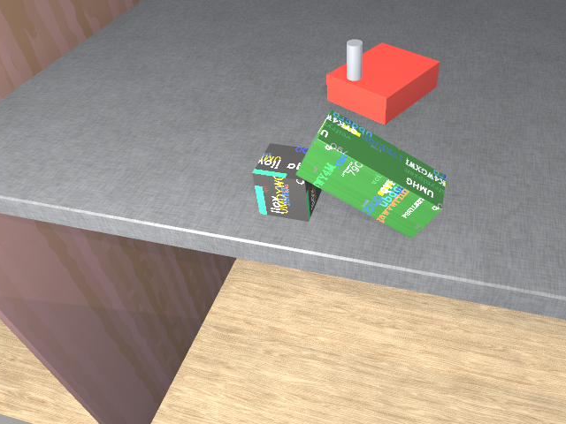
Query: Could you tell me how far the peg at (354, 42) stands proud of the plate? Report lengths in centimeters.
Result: 4.4
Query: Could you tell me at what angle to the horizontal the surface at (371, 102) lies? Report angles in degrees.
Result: 90
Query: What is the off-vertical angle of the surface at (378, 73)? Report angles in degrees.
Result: 90
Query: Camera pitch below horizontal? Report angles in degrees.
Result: 44
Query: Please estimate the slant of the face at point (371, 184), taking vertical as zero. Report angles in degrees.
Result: 0
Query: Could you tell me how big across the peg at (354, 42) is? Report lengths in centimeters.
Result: 1.9
